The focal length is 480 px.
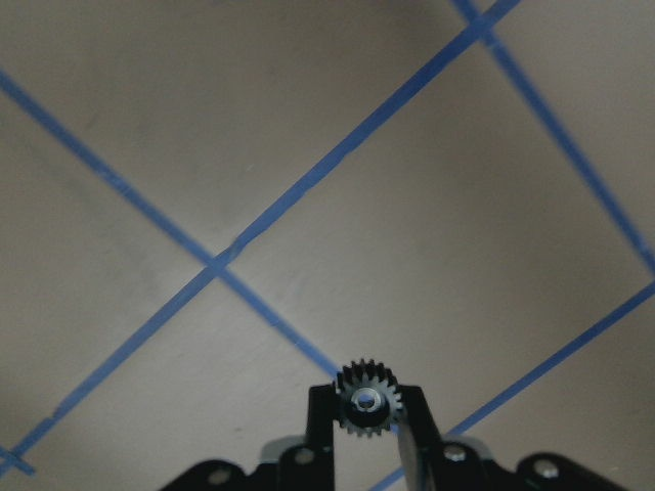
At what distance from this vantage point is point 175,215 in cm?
33.4

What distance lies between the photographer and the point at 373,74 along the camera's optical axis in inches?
12.07

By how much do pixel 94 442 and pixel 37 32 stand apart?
1.034 ft

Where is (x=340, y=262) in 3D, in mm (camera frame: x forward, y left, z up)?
(349, -8, -12)

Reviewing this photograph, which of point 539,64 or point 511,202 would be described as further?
point 511,202

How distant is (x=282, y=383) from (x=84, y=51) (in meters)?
0.27

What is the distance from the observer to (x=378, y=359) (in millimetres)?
377

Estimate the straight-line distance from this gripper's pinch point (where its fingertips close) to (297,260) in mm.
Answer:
196

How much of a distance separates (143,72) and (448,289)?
25.8 cm

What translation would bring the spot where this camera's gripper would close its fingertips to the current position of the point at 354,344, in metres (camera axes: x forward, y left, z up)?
(0.211, -0.008, -0.019)

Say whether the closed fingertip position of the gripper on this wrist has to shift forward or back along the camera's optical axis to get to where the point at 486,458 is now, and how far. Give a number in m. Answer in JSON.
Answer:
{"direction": "back", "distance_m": 0.049}

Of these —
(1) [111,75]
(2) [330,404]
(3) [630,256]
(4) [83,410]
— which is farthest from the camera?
(4) [83,410]

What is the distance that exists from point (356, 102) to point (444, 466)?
250 mm

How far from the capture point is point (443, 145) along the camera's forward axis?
320 millimetres

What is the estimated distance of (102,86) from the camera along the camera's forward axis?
0.30 meters

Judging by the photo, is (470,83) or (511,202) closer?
(470,83)

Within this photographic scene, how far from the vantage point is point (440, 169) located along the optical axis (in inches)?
12.83

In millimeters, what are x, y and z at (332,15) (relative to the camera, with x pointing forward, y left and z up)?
(296, -2, 143)

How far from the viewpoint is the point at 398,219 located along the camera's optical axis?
1.109ft

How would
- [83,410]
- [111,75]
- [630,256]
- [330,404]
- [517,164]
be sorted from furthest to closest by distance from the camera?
1. [83,410]
2. [630,256]
3. [517,164]
4. [111,75]
5. [330,404]

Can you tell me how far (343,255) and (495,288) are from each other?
118 millimetres

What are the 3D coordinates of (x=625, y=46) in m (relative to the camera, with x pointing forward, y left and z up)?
(0.304, -0.191, 0.128)

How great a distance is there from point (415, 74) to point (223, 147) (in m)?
0.13

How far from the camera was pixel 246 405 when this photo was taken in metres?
0.39

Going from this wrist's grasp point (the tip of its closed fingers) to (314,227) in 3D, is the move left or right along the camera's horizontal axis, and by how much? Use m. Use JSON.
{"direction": "left", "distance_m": 0.022}

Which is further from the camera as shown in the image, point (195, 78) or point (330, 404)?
point (195, 78)

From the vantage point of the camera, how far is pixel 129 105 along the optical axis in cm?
30.9
